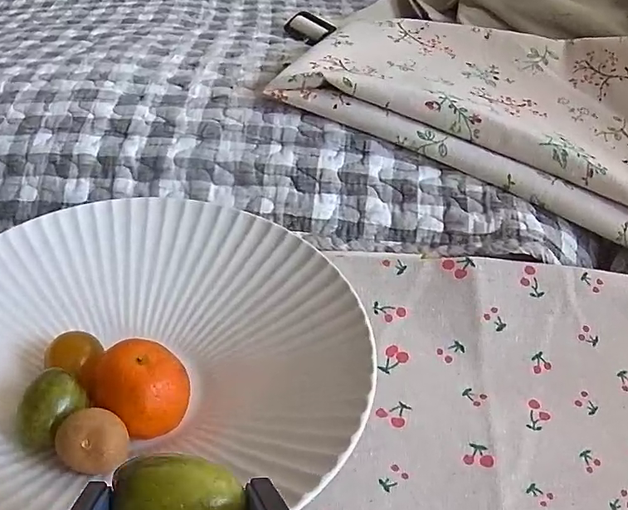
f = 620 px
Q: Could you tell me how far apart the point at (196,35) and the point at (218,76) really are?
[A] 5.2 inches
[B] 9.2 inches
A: [A] 5.2 inches
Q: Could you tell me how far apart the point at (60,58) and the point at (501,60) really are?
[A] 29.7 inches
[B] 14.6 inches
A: [B] 14.6 inches
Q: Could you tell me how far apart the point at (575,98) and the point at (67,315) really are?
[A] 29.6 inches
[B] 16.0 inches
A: [B] 16.0 inches
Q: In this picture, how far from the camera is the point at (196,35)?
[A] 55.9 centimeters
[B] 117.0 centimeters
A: [A] 55.9 centimeters
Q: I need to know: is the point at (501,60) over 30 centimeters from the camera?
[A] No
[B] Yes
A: [B] Yes
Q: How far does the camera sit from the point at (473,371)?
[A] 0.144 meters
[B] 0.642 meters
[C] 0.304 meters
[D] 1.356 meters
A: [C] 0.304 meters
